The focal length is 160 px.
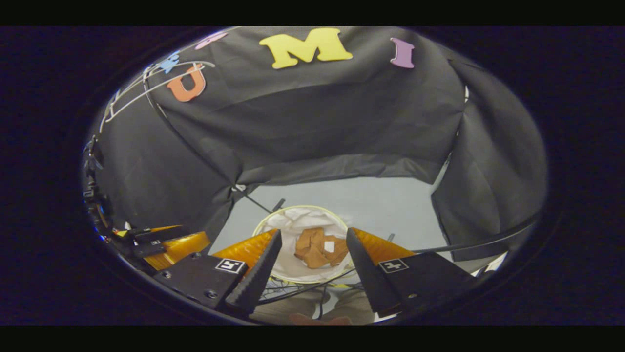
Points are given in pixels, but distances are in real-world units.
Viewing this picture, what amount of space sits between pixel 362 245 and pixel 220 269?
104mm

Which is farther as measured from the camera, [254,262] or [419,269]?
[254,262]

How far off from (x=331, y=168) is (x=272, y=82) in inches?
23.12

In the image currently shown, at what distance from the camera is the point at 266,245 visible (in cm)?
11.7

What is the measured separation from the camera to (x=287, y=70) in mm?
451

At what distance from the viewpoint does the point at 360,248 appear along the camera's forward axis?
114 millimetres

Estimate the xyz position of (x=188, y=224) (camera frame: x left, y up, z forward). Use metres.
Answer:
(0.943, -0.377, 0.843)

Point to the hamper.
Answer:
(288, 218)

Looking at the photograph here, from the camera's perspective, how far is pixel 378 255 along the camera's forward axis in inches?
3.54

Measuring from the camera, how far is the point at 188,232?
84.7 cm

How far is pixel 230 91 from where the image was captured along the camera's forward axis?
0.450 meters

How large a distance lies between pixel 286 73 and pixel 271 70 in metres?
0.064

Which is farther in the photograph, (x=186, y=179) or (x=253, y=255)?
(x=186, y=179)

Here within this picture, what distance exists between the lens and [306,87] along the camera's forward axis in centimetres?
52.3

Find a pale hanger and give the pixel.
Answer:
(132, 99)

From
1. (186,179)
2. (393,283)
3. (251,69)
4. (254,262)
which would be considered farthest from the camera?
(186,179)

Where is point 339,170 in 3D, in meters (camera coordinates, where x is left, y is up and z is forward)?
(-0.145, 0.058, 0.871)

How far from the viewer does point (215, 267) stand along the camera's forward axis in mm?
62

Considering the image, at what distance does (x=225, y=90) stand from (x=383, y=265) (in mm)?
696
